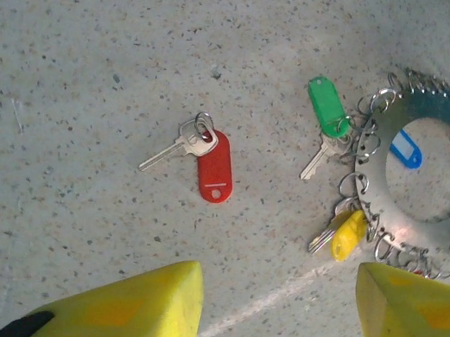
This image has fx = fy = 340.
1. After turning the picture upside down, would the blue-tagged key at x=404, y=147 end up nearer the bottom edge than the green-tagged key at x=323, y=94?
No.
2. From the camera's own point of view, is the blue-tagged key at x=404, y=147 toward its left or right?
Right.
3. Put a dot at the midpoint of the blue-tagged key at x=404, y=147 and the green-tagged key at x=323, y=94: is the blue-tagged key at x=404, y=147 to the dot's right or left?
Right.
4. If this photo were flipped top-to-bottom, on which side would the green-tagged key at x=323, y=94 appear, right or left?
Right.
